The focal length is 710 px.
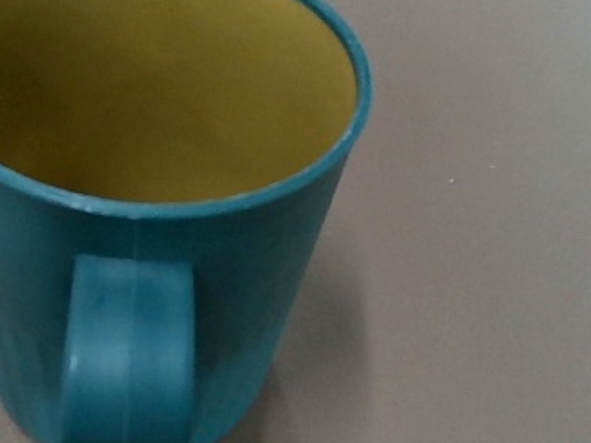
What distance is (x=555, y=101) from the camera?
1.005ft

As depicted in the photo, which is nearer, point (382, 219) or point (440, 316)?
point (440, 316)

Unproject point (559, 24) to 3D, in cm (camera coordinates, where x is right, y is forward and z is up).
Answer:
(12.7, 35.6, 9.6)

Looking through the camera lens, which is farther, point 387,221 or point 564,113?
point 564,113

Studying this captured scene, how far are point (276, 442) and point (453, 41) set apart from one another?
0.706 feet

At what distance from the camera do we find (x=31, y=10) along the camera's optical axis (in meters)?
0.139

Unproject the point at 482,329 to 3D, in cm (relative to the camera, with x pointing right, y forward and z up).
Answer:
(5.4, 21.2, -3.1)

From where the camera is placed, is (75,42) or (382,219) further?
(382,219)

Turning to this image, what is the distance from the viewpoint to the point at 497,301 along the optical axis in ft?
0.725

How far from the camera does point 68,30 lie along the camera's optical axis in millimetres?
147

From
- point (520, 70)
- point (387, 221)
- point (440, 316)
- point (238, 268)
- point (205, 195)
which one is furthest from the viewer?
point (520, 70)

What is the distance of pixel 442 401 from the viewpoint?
0.192 m

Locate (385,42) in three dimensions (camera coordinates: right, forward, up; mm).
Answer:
(38, 311, 77)

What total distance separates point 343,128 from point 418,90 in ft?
0.553

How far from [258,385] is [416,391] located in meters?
0.049

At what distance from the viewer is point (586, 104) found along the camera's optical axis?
1.013ft

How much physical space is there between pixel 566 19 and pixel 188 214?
0.315 meters

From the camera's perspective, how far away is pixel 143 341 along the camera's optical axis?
9.6 cm

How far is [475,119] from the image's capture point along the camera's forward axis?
0.935ft

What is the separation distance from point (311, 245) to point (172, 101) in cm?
5.6

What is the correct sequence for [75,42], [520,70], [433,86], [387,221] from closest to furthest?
[75,42] < [387,221] < [433,86] < [520,70]

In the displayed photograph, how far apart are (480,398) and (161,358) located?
0.124 meters

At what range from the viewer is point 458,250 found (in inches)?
9.15
